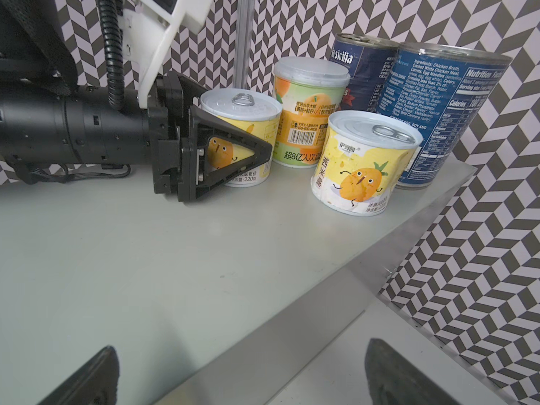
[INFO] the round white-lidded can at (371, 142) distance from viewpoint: 181 millimeters
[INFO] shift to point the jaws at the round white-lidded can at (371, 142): Right: 104 millimeters, up: 58 millimeters
